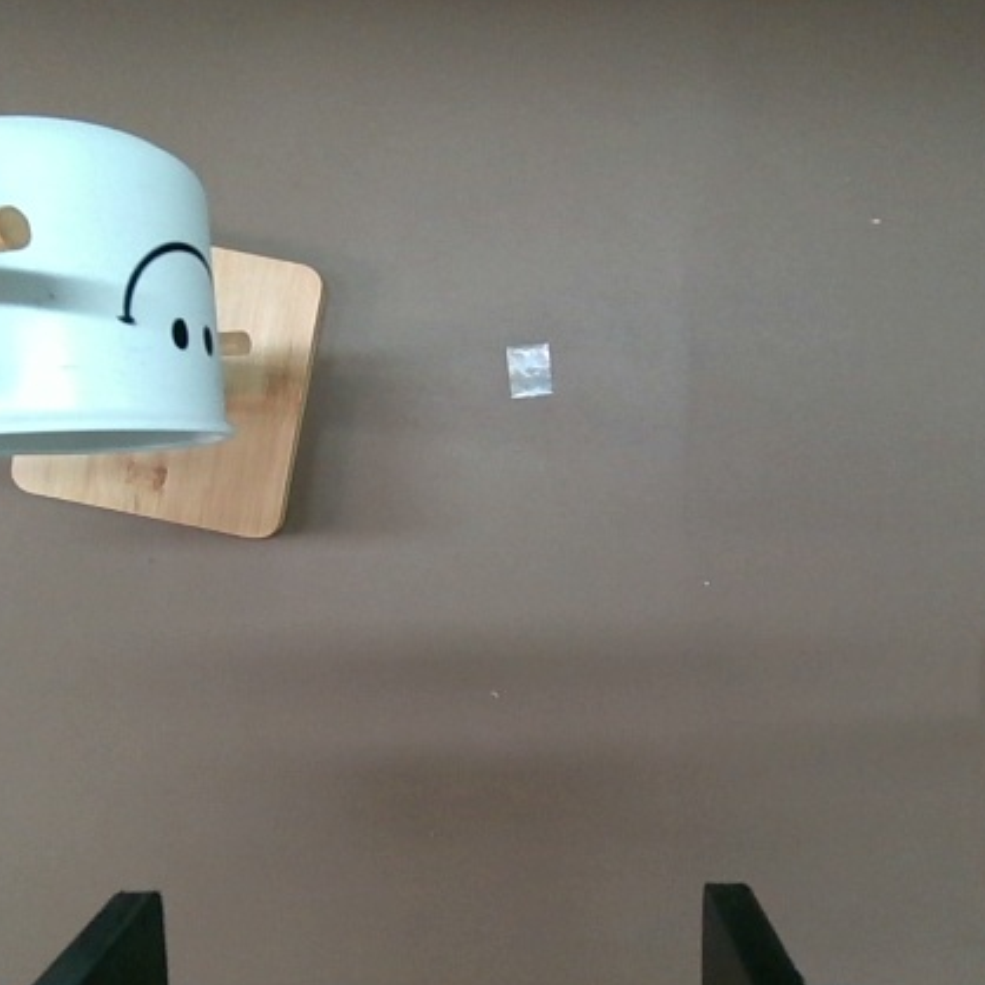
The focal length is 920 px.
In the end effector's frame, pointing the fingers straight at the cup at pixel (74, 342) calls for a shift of 0.106 meters left and 0.115 meters up.
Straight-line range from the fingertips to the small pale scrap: 0.407 meters.
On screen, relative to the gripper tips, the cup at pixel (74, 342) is higher.
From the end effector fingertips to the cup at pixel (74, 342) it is 0.183 meters.
